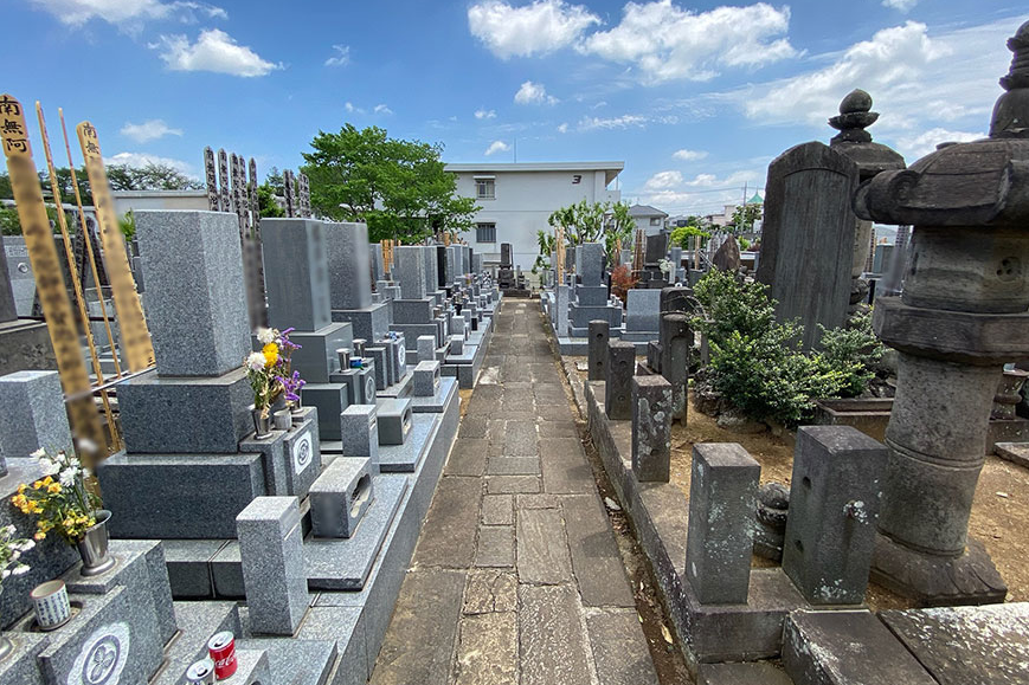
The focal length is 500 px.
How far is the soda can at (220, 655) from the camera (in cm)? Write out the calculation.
Opposite edges: (219, 631), (224, 679)
Physical size ≈ 16.1 cm
Size in pixels = √((224 - 219)² + (679 - 631)²) = 48 px
Depth = focal length · physical size / size in pixels = 500 · 16.1 / 48 = 167.7 cm
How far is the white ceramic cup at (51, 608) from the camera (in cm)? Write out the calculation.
Opposite edges: (46, 581), (58, 628)
Physical size ≈ 14.8 cm
Size in pixels = √((58 - 46)² + (628 - 581)²) = 49 px
Depth = focal length · physical size / size in pixels = 500 · 14.8 / 49 = 151.0 cm
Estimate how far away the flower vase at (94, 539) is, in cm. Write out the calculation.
Opposite edges: (96, 511), (100, 574)
Physical size ≈ 21.8 cm
Size in pixels = √((100 - 96)² + (574 - 511)²) = 63 px
Depth = focal length · physical size / size in pixels = 500 · 21.8 / 63 = 173.0 cm
